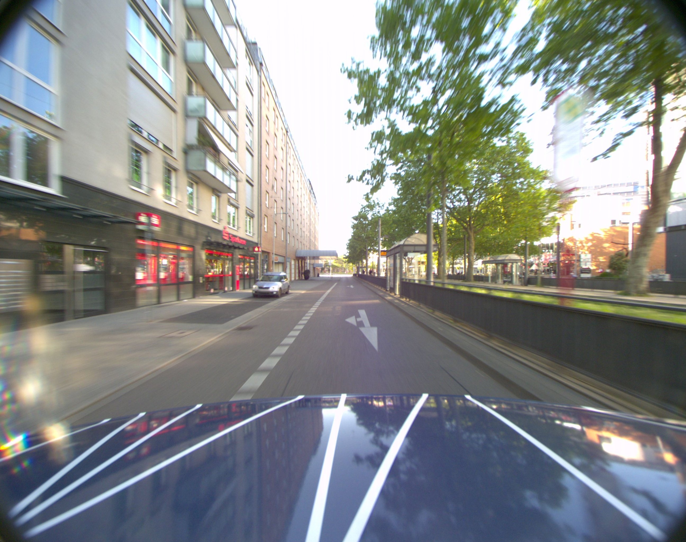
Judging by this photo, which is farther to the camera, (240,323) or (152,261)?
(152,261)

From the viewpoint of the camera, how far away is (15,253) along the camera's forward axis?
19.9 ft

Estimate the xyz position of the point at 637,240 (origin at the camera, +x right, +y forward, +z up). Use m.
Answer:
(14.62, 12.03, 1.63)

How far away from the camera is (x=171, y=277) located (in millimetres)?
12540

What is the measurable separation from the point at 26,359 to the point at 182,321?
145 inches

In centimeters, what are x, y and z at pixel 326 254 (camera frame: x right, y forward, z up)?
(-325, 4330, 345)

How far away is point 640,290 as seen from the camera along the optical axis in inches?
470

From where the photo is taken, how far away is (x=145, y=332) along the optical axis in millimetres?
6749

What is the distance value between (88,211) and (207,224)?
696cm

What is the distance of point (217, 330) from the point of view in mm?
7101

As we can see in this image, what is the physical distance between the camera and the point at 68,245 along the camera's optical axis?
7.24 metres

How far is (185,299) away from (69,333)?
651cm

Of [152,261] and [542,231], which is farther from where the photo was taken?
[542,231]

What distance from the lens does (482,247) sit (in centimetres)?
5217

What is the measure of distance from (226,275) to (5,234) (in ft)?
37.5

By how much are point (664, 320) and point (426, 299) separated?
7.69m

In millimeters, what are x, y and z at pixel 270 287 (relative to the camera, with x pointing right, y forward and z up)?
(-4392, 14251, -839)

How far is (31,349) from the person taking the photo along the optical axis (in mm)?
5145

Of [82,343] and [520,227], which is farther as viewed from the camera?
[520,227]

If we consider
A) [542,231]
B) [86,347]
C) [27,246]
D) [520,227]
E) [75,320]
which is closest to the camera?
[86,347]

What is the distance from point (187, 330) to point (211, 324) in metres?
0.88

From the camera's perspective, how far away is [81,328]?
6.96 meters

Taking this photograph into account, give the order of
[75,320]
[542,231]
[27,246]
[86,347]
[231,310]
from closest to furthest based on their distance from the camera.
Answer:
[86,347] < [27,246] < [75,320] < [231,310] < [542,231]
